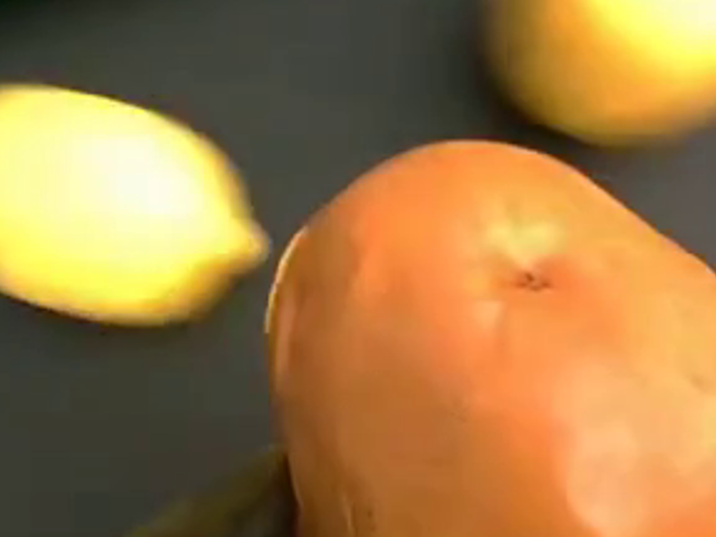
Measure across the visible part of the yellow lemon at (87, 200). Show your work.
Physical size: about 5.0 cm
Edges: (59, 309), (114, 100)
Size in the image = sqrt((114 - 59)^2 + (309 - 100)^2) = 216 px
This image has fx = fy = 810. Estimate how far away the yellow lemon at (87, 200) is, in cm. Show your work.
Depth = focal length * physical size / size in the image = 810 * 5.0 / 216 = 18.8 cm
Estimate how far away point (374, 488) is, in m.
0.081
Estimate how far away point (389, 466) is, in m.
0.080
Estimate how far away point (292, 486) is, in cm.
9.2
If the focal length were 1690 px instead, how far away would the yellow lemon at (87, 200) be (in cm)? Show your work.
Depth = focal length * physical size / size in the image = 1690 * 5.0 / 216 = 39.1 cm
